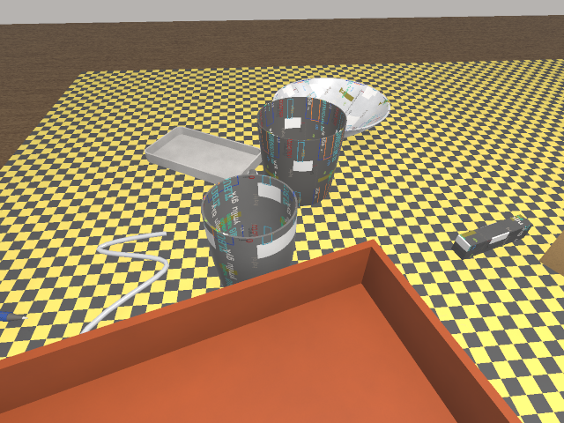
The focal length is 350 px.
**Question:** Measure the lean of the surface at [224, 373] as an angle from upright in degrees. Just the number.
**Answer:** 90

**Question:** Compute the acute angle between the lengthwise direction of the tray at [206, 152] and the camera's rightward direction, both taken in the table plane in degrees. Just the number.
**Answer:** 26

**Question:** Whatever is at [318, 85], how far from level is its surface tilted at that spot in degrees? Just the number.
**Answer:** 46

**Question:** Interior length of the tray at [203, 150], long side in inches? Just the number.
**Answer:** 5

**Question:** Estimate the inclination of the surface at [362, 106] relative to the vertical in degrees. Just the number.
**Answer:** 49

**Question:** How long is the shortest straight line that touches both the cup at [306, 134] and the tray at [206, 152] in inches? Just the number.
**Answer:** 1

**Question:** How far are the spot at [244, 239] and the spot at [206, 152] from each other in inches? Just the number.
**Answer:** 11

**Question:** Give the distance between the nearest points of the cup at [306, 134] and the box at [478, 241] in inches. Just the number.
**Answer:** 6

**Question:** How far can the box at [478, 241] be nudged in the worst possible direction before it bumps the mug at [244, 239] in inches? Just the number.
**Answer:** 7

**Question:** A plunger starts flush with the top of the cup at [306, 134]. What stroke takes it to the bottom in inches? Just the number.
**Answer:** 4

